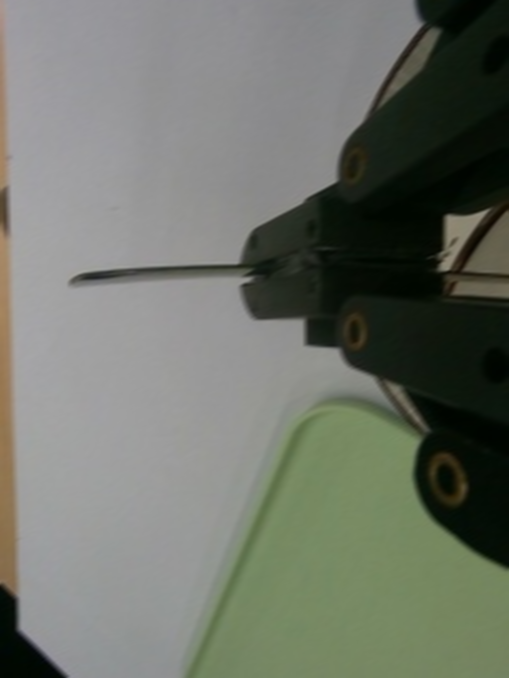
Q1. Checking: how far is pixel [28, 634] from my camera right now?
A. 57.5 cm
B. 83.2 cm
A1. A

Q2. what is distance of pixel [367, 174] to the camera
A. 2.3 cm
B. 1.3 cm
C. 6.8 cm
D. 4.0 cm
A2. C

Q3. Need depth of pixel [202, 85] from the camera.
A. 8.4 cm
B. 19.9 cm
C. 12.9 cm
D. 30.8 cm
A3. B

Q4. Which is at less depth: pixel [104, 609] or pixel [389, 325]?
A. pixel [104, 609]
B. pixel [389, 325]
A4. B

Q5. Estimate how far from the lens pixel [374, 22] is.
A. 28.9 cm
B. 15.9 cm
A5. B

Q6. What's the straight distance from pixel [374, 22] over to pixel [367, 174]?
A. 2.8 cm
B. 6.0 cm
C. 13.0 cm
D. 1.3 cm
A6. C

